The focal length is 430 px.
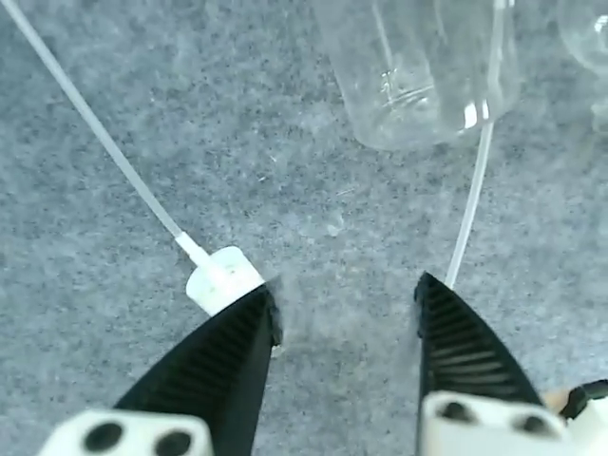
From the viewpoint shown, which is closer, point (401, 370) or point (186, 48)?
point (186, 48)

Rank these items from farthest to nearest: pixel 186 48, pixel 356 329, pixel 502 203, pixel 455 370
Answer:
pixel 356 329 > pixel 502 203 > pixel 186 48 > pixel 455 370

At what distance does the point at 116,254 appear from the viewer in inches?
6.01

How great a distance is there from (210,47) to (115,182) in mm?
53

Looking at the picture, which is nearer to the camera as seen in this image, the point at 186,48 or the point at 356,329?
the point at 186,48

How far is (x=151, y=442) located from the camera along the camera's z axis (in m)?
0.072

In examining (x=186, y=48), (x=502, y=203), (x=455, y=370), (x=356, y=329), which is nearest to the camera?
(x=455, y=370)

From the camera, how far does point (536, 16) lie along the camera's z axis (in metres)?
0.120

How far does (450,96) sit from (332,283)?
0.077 m

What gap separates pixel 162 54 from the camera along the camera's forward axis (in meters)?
0.121

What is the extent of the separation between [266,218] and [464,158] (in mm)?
68

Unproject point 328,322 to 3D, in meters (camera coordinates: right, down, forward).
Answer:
(0.010, 0.038, 0.173)

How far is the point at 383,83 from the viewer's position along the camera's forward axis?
5.00 inches

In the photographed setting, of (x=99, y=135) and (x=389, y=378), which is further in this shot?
(x=389, y=378)

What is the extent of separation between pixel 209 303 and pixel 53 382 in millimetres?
84

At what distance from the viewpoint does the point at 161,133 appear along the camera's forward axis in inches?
5.19

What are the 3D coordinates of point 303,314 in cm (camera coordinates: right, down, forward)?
(0.0, 3.5, 17.0)

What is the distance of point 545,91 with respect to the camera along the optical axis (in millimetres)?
131

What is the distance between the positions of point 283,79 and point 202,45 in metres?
0.024

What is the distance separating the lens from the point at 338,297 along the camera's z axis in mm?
167

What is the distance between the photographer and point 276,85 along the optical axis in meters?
0.126

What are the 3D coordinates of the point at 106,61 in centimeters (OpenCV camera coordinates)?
(-5.5, -4.7, 12.1)

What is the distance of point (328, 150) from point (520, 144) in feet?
0.203
